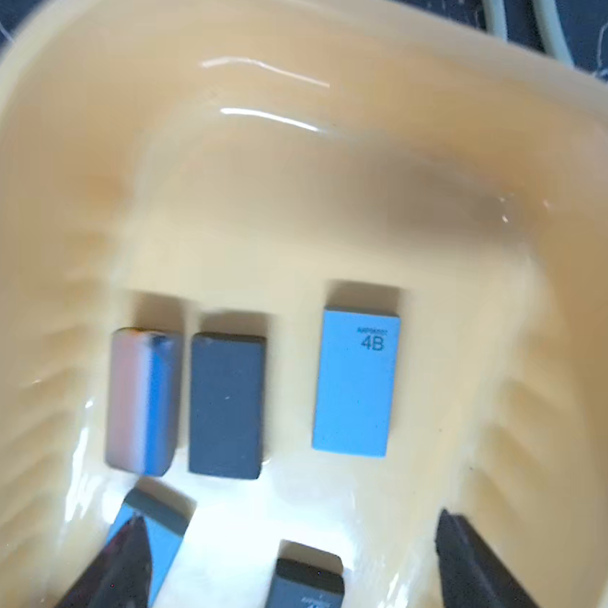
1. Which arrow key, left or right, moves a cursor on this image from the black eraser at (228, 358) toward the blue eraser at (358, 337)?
right
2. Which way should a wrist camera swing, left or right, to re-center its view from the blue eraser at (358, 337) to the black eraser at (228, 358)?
left
